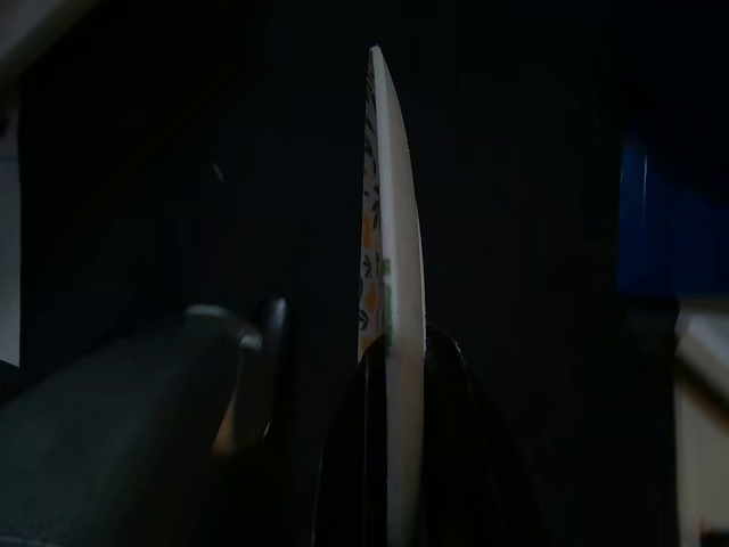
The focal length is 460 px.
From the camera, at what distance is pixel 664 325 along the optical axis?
59.3 centimetres

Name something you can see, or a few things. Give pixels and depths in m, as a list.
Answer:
- patterned plate (388, 206): 0.084 m

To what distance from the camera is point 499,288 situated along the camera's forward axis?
619 millimetres

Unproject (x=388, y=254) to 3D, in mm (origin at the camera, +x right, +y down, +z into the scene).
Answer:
(4, -3, 81)

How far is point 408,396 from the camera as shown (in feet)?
0.242

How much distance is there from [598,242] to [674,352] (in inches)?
6.76

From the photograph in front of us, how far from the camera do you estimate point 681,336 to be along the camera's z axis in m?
0.592

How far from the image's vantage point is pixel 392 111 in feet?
0.317

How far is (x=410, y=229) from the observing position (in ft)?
0.274

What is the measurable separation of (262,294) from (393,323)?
579 millimetres

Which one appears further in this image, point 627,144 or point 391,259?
point 627,144

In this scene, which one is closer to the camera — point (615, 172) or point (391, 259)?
point (391, 259)

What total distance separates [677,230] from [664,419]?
248mm

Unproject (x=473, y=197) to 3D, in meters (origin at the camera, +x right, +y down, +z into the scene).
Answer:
(0.144, -0.099, 0.628)

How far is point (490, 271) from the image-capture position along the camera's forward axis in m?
0.621

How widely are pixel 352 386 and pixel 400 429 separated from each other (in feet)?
0.037

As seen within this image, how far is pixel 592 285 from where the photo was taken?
606 mm
